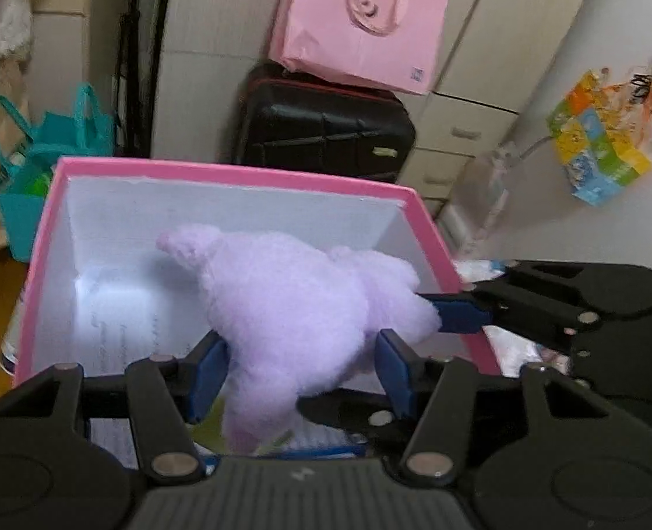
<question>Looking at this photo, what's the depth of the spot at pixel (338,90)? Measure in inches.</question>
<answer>31.5 inches</answer>
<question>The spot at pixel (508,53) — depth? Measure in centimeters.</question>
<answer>97.3 centimeters</answer>
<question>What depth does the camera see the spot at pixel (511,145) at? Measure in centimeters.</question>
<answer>120.5 centimeters</answer>
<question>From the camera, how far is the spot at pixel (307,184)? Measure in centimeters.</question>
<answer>23.3 centimeters</answer>
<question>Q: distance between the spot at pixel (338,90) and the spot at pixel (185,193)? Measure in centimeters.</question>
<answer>66.6 centimeters</answer>
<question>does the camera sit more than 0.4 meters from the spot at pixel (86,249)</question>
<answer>No</answer>
